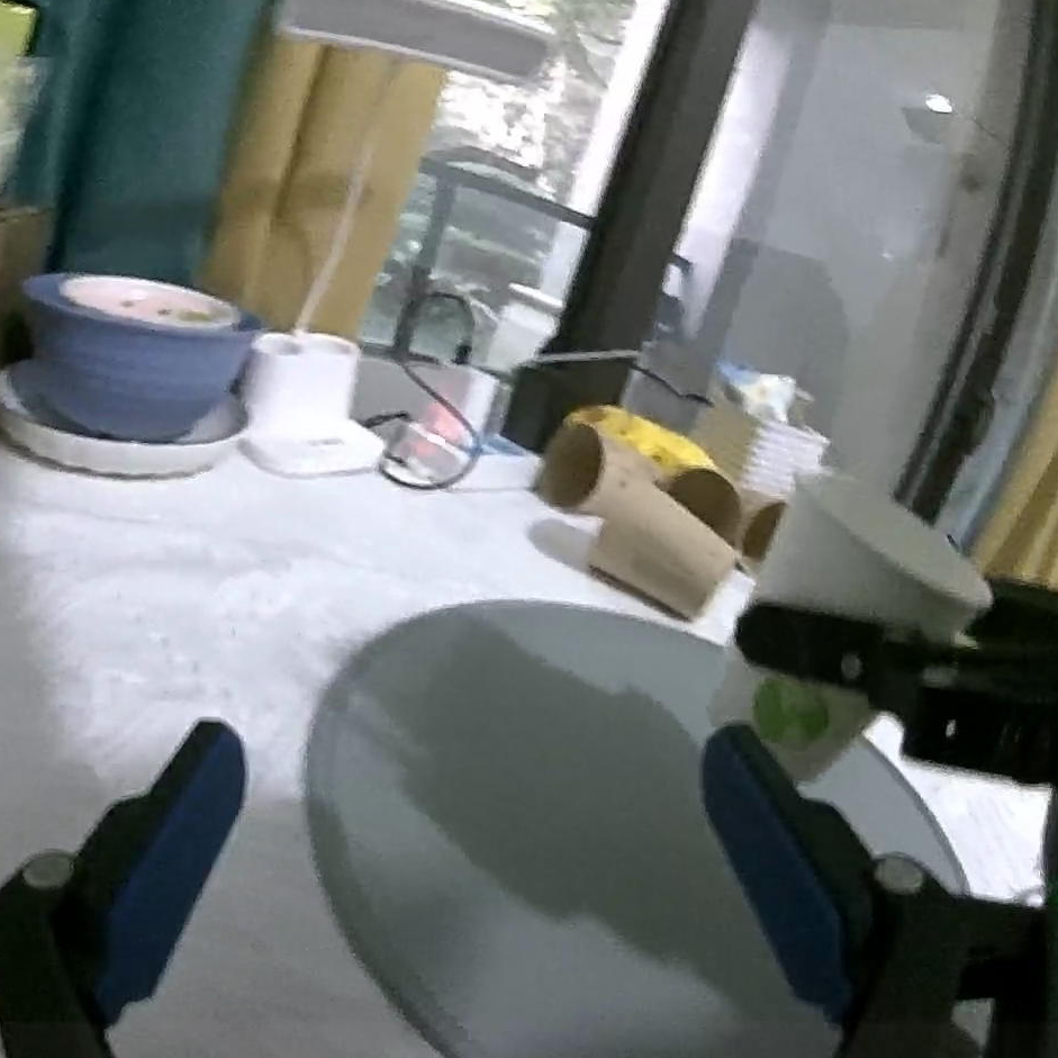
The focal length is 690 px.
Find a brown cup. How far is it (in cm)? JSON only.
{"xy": [587, 472], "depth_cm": 55.3}
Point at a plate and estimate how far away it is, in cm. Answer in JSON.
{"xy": [32, 426], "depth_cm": 32.8}
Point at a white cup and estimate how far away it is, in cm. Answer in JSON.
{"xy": [850, 553], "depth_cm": 15.9}
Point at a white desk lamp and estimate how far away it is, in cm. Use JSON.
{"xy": [300, 376], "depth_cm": 46.6}
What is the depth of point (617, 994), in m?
0.170
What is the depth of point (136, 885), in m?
0.070
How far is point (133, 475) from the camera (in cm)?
37.0
